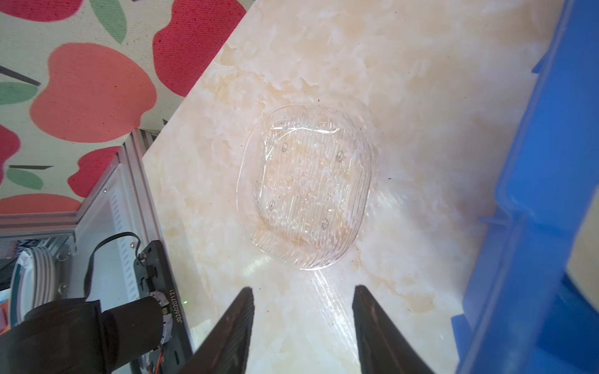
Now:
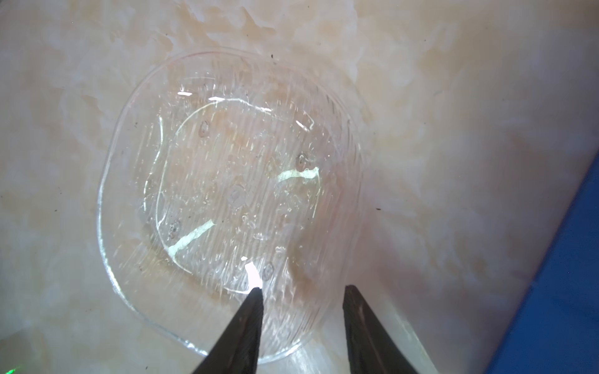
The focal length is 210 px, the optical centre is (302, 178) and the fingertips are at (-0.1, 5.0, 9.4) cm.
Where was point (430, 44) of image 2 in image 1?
[413, 74]
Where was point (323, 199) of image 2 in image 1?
[354, 177]
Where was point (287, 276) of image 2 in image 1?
[336, 225]
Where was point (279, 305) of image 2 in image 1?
[333, 244]
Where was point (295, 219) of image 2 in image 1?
[338, 191]
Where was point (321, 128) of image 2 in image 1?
[349, 135]
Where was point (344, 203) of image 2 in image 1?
[366, 178]
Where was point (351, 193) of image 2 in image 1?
[371, 171]
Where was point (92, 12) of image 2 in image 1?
[224, 97]
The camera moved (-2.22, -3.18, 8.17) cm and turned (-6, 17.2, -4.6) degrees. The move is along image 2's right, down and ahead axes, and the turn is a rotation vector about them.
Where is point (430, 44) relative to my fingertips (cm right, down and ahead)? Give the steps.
In image 1: (413, 74)
Lens distortion: small
Corrected for the turn = (413, 74) rotated by (6, -17.2, 4.6) degrees = (353, 65)
Parallax in x = 353 - 430 = -77 px
Pixels from centre = 353 - 302 = 51 px
Depth = (focal length * move right - pixels from centre * move ahead) / parallax = (210 * (-2.22) - 51 * 8.17) / (-77) = (-466.2 - 416.67) / (-77) = -882.87 / (-77) = 11.5 cm
Right of the camera ≈ 7.0 cm
Down from the camera ≈ -6.9 cm
Offset = (right, down, depth) - fingertips = (7.0, -6.9, 11.5) - (-0.1, 5.0, 9.4) = (7.1, -11.9, 2.1) cm
Would closing now pinch that exact spot? no
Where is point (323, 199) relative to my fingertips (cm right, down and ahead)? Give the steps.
In image 1: (354, 177)
Lens distortion: small
Corrected for the turn = (354, 177) rotated by (6, -17.2, 4.6) degrees = (291, 157)
Parallax in y = 157 - 199 = -42 px
Pixels from centre = 157 - 178 = -21 px
Depth = (focal length * move down - pixels from centre * move ahead) / parallax = (210 * (-3.18) - (-21) * 8.17) / (-42) = (-667.8 - (-171.57)) / (-42) = -496.23 / (-42) = 11.8 cm
Right of the camera = (x - centre x) * depth / focal length = (323 - 302) * 11.8 / 210 = 1.2 cm
Down from the camera = (y - centre y) * depth / focal length = (199 - 178) * 11.8 / 210 = 1.2 cm
Offset = (right, down, depth) - fingertips = (1.2, 1.2, 11.8) - (-0.1, 5.0, 9.4) = (1.3, -3.8, 2.4) cm
Would closing now pinch that exact spot? no
